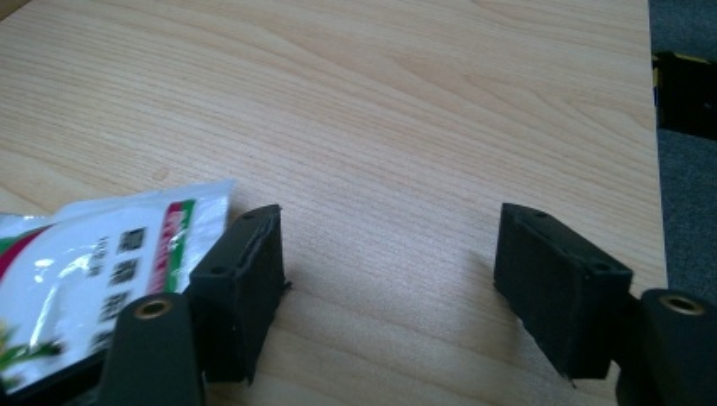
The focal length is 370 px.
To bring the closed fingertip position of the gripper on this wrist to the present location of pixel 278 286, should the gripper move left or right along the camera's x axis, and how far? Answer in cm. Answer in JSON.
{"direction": "left", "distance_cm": 3.0}

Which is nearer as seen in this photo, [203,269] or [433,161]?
[203,269]

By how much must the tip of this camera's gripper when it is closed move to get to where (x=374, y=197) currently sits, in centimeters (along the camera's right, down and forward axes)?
(-0.3, -0.8, 0.9)

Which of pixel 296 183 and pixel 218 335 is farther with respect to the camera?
pixel 296 183

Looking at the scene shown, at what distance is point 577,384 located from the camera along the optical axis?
0.090 metres

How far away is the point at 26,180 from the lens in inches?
4.93

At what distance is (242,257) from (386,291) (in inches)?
1.97

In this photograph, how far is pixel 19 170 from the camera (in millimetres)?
127

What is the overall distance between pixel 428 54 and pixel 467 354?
122 millimetres

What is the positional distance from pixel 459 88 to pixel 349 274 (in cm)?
8.9

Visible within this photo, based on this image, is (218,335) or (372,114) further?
(372,114)

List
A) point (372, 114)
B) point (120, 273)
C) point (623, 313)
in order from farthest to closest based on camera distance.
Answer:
point (372, 114) → point (120, 273) → point (623, 313)

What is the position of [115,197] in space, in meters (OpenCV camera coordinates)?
(-0.080, -0.002, 0.121)

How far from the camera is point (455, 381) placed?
0.306 ft

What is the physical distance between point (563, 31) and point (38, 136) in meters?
0.223

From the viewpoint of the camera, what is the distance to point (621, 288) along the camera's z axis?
62 mm

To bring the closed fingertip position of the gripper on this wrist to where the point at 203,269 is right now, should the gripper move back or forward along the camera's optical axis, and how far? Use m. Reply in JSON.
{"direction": "back", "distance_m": 0.048}

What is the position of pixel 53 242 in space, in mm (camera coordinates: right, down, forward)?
(-84, 11, 101)

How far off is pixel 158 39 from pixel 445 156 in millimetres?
138

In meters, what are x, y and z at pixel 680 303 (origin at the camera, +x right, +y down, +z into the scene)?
(0.054, 0.017, 0.061)

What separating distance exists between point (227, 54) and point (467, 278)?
13.4 centimetres

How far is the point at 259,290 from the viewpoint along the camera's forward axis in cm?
7.3

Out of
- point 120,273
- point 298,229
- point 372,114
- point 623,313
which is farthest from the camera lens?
point 372,114

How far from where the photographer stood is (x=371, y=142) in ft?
0.439

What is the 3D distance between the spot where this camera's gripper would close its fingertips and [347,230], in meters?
0.013

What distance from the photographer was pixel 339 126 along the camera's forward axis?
0.453 ft

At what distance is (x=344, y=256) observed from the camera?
11.1cm
